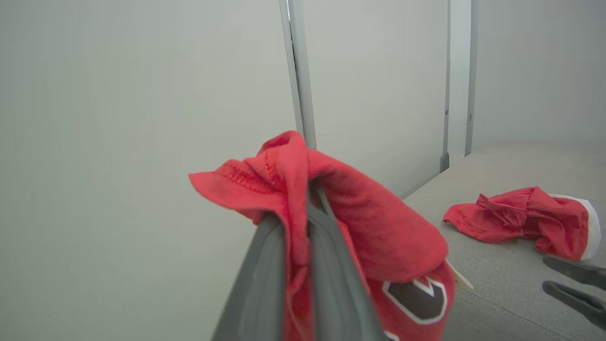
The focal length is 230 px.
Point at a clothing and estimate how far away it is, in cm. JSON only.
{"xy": [524, 213], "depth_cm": 39.7}
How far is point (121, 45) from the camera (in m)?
0.419
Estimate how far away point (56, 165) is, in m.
0.385
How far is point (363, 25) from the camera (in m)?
0.822
